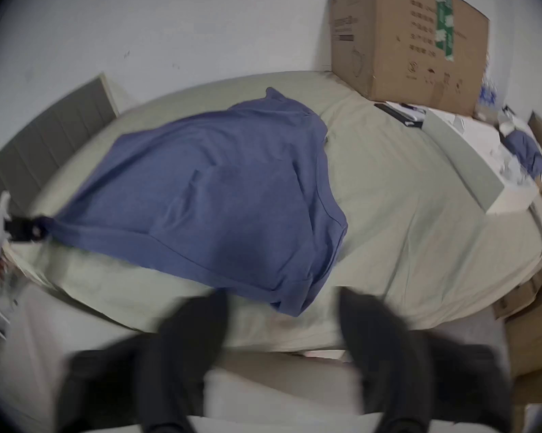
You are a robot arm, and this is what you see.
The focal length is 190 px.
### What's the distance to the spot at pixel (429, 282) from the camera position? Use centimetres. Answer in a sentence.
The camera is separated from the spot at pixel (429, 282) by 15.5 cm.

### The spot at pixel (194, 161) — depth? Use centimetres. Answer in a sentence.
Measured from the camera, the spot at pixel (194, 161) is 31.3 cm away.

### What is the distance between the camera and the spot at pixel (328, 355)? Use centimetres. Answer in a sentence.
The estimated depth of the spot at pixel (328, 355) from the camera is 13.7 cm.

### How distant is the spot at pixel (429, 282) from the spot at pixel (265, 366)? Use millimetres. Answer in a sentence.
The 3D distance between the spot at pixel (265, 366) and the spot at pixel (429, 282) comes to 184 mm.

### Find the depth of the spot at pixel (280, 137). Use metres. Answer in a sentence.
From the lens, the spot at pixel (280, 137) is about 0.345 m away.

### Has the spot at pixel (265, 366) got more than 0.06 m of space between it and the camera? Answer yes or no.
Yes

